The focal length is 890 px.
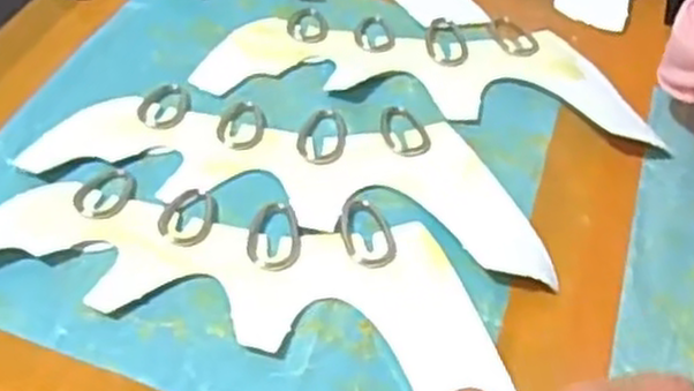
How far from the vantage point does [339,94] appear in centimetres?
40.6

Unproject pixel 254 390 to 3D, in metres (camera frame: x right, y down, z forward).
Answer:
(-0.032, 0.067, 0.310)

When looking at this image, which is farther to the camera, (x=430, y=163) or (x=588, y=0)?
(x=588, y=0)

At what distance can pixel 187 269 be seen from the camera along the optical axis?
33.7 cm

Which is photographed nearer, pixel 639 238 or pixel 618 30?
pixel 639 238

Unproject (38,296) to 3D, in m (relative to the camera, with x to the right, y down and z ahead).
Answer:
(-0.113, 0.037, 0.327)

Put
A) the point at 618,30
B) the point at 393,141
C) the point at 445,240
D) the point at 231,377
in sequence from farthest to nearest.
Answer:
1. the point at 618,30
2. the point at 393,141
3. the point at 445,240
4. the point at 231,377

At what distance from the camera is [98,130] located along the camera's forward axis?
380 mm

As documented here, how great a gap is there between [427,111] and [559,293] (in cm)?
10.7

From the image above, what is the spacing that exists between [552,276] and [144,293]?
0.515ft

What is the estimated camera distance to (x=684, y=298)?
1.159 ft

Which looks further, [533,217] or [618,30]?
[618,30]

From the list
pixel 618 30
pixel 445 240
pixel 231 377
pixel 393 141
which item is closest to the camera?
pixel 231 377

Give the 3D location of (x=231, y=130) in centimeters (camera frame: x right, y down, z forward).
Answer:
(-5.1, -2.8, 38.7)

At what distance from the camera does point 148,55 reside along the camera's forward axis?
1.368 feet

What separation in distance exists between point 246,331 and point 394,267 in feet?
0.214

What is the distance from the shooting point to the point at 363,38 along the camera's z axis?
438 millimetres

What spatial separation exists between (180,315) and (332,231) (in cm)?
7.0

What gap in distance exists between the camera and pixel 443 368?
32.0cm

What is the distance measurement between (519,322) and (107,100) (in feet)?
0.664

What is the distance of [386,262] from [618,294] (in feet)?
0.305

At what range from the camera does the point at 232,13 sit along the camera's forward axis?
44.2cm

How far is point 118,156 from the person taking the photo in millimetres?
370
